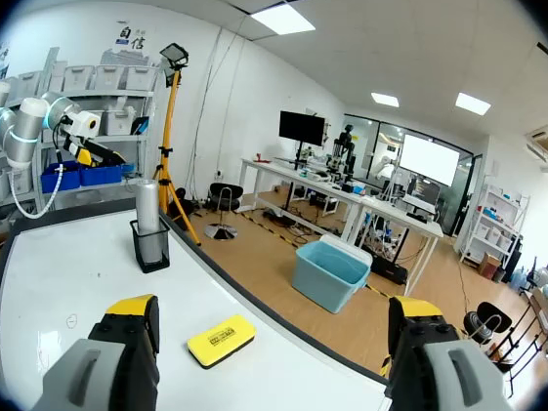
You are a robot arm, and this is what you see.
Input: The spot at pixel (407, 62) and the spot at pixel (436, 258): distance? Measure in metres.
Output: Roughly 3.06m in a straight line.
Input: Could you check if the spot at pixel (407, 62) is closer to the camera than 4m?
Output: Yes
Input: Can you tell me which is farther away, the spot at pixel (131, 271) or the spot at pixel (309, 80)?
Output: I'd go with the spot at pixel (309, 80).
Input: what's the real distance the spot at pixel (307, 263) to the spot at pixel (287, 229)
Measure in metres.
Output: Approximately 1.21m.
